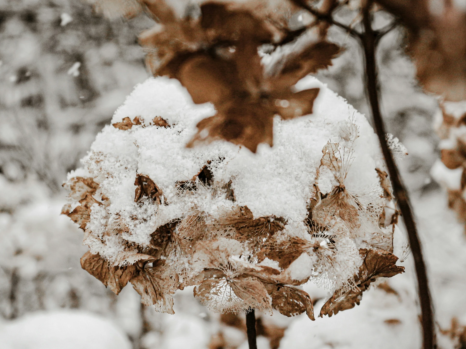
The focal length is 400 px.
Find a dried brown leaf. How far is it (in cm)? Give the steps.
Position in the image: (363, 280)
Opposite edges: (321, 317), (392, 253)
Apparent span = sqrt((392 - 321)^2 + (317 - 253)^2) = 96 px
True span ≈ 3.8 cm
Distance = focal length * true span / apparent span = 400 * 3.8 / 96 = 15.8 cm
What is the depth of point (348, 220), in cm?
15.5
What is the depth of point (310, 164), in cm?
16.2
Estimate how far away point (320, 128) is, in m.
0.172
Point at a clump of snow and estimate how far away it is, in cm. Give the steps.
Position in the image: (236, 174)
Opposite edges: (70, 174), (380, 188)
Apparent span = sqrt((380 - 70)^2 + (188 - 174)^2) = 310 px
True span ≈ 12.6 cm
Distance = focal length * true span / apparent span = 400 * 12.6 / 310 = 16.3 cm
